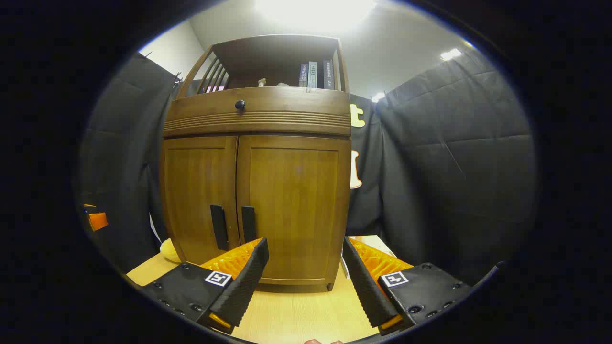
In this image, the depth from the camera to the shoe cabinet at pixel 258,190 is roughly 13.9 inches.
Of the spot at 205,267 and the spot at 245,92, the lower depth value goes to the spot at 205,267.
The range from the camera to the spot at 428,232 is 25.5 inches.
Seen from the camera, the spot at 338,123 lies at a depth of 14.3 inches.
